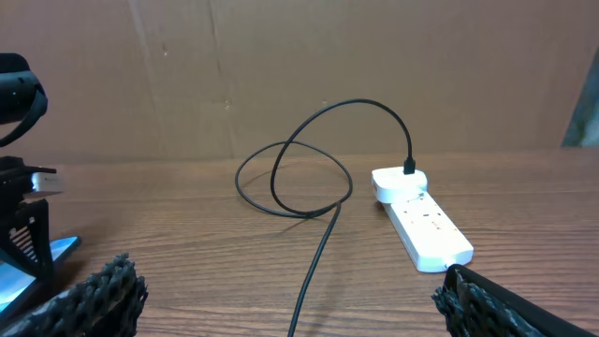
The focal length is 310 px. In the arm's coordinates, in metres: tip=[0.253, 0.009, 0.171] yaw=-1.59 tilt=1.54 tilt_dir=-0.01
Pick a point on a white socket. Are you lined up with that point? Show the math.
White socket: pixel (426, 229)
Where the gripper would land if lowered vertically: below the image
Gap right in the image ≈ 0.135 m
Gap up in the image ≈ 0.208 m
Image right, in the arm's axes = (cos(yaw), sin(yaw)) = (cos(-1.59), sin(-1.59)) = (-0.019, -1.000)
Image up, in the arm's axes = (-sin(yaw), cos(yaw)) = (1.000, -0.019)
Move = gap right * image right + gap up * image up = 0.135 * (-0.019, -1.000) + 0.208 * (1.000, -0.019) = (0.205, -0.139) m
New position = tip + move = (0.253, 0.009) + (0.205, -0.139) = (0.458, -0.130) m
Length of the move = sqrt(0.205^2 + (-0.139)^2) = 0.248 m
Lined up (within 0.02 m)? 0.248 >= 0.02, so no
